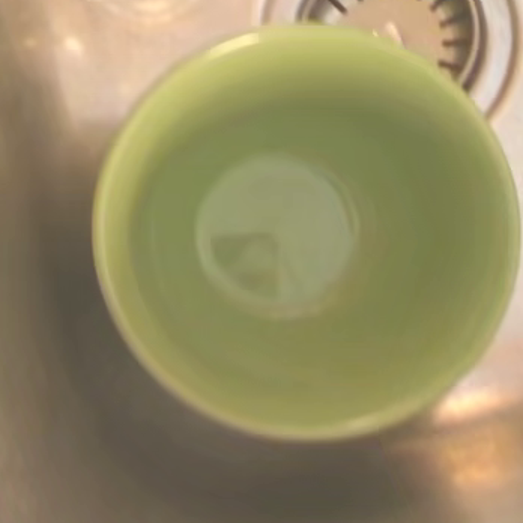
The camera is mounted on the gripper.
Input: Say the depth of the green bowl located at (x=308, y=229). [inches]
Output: 16.0 in
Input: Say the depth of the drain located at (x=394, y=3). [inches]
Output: 16.4 in
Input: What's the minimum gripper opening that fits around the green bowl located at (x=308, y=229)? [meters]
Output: 0.160 m
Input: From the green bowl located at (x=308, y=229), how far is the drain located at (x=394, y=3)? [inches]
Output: 4.4 in
